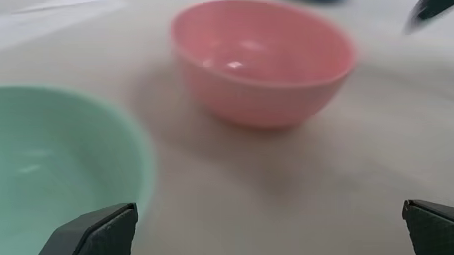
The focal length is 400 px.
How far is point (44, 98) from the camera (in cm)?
20.9
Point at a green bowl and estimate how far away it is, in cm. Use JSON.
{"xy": [58, 139], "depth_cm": 21.6}
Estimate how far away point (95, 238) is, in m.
0.07
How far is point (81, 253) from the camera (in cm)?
7.0
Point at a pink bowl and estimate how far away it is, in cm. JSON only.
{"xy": [265, 63], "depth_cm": 33.4}
